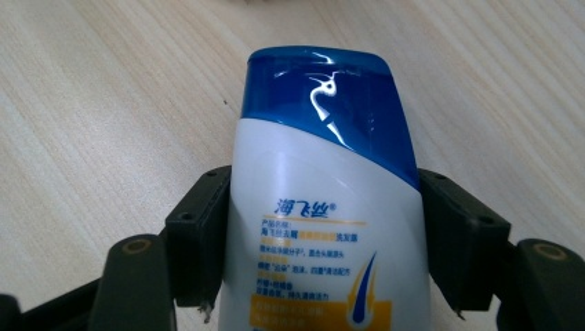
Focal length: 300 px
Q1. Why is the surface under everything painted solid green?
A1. It isn't green; it's a pale surface with a wood-grain pattern.

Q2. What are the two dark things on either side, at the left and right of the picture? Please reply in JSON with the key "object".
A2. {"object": "gripper fingers"}

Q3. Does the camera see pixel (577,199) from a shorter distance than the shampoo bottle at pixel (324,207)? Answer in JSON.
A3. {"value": false}

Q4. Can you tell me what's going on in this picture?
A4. A white and blue bottle with Chinese text on its label is between two black gripper fingers, above a light wood-grain surface.

